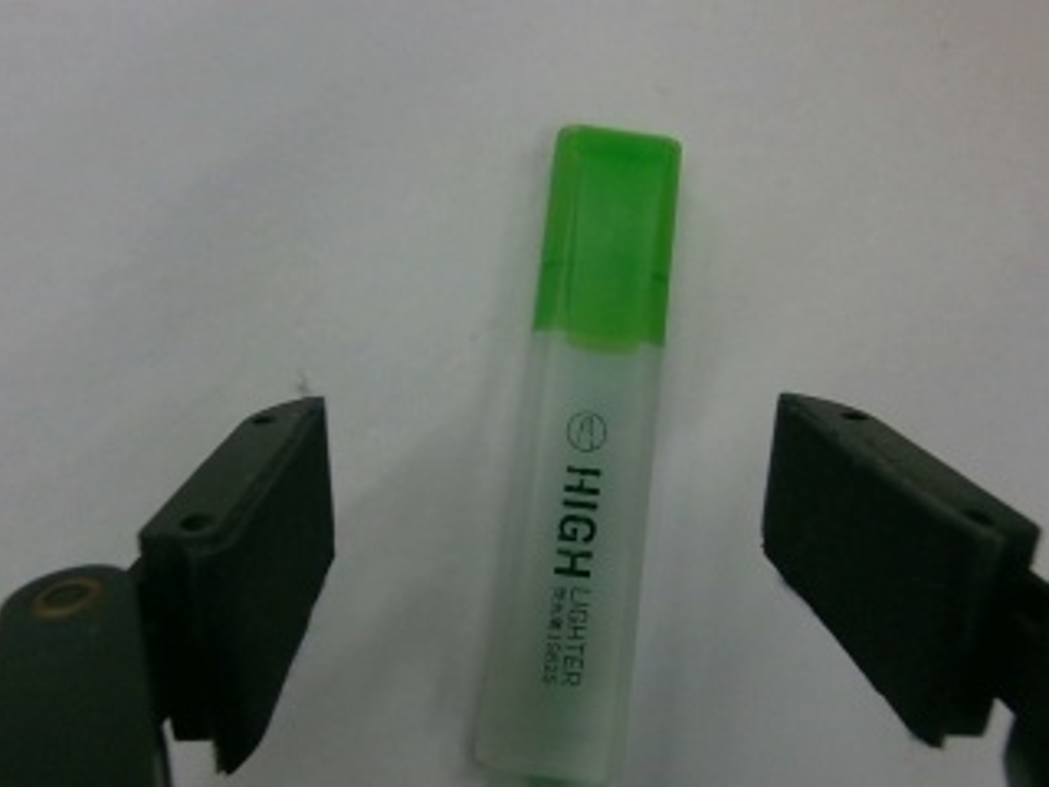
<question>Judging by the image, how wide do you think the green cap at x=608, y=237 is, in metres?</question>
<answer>0.02 metres</answer>
